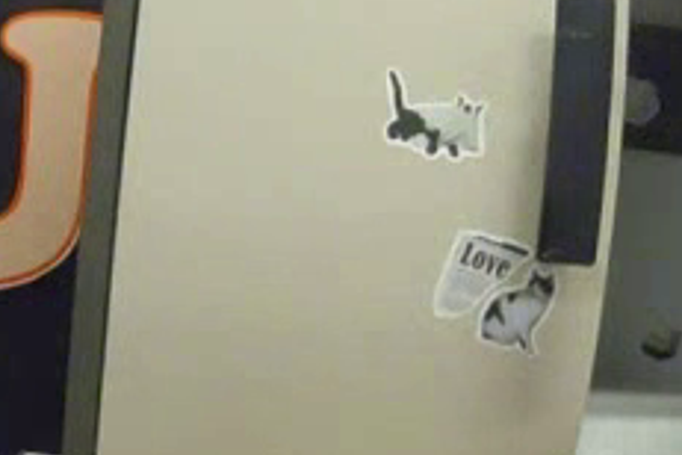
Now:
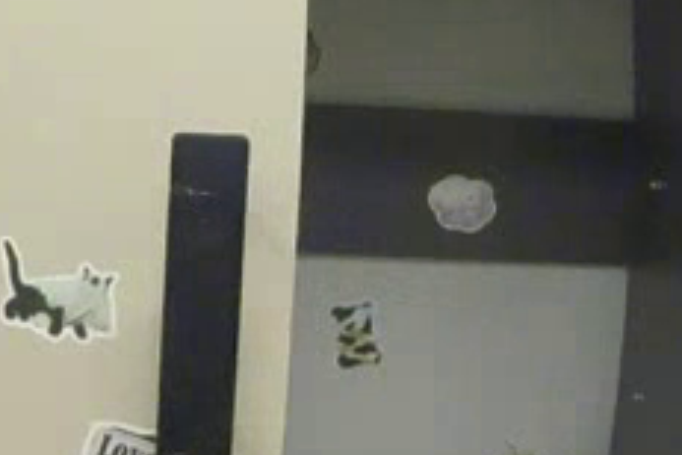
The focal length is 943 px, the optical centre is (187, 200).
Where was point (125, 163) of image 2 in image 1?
[491, 15]
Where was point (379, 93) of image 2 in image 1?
hidden
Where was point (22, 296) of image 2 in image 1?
[403, 119]
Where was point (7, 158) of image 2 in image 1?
[391, 6]
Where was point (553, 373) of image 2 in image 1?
out of view
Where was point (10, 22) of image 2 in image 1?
out of view
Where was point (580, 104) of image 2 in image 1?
out of view
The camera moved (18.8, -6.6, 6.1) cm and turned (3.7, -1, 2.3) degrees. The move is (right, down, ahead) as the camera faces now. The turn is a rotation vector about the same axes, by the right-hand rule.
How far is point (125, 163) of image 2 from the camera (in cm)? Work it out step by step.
Same point in image 1: (491, 15)
Lens distortion: too large to triangulate
Depth by eye ≈ 40.3 cm
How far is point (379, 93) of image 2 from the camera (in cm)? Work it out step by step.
Same point in image 1: hidden, so can't triangulate
Depth by eye ≈ 68.7 cm
